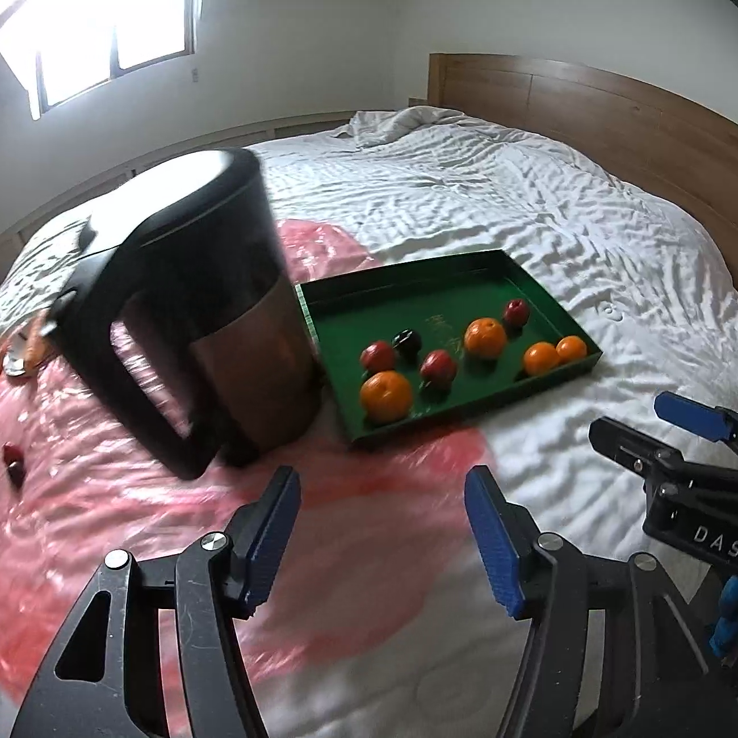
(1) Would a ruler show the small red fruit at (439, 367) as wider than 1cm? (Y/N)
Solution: Y
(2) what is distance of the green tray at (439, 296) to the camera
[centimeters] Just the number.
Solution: 44.1
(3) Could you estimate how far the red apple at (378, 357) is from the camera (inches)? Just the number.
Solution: 13.2
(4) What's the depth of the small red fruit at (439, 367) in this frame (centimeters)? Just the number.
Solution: 32.7
